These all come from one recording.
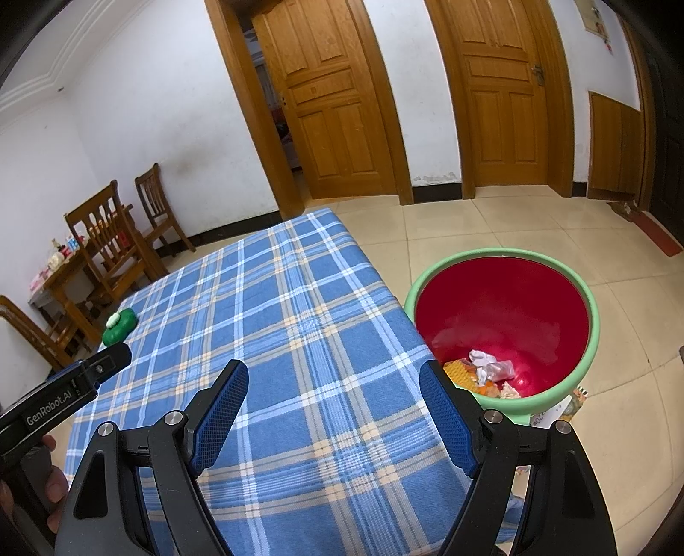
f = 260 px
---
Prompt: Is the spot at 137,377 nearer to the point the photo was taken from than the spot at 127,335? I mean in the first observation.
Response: yes

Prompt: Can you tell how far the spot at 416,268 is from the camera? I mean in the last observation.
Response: 1181 millimetres

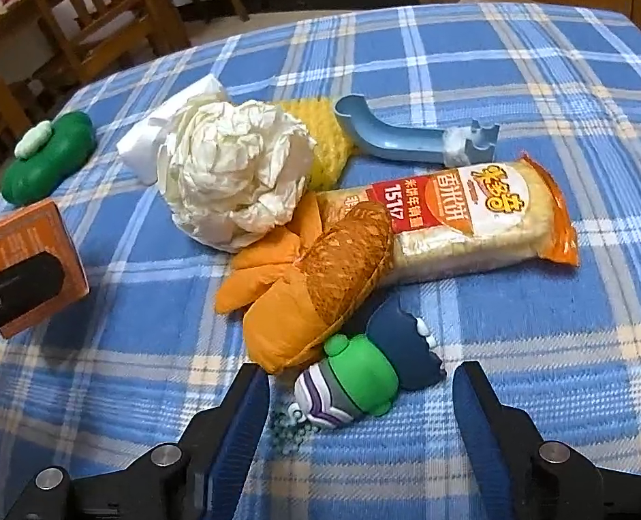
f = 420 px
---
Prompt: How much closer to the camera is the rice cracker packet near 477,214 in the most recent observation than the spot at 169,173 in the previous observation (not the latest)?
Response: 1617 millimetres

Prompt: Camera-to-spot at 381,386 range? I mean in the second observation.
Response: 114 millimetres

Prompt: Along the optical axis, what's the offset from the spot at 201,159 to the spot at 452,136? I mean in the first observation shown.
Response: -331 millimetres

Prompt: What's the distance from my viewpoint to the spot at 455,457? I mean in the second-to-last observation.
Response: 69 millimetres

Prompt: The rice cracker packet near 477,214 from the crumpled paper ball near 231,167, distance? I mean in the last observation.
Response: 81 millimetres

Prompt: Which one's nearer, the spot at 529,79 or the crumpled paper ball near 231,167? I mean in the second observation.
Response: the crumpled paper ball near 231,167

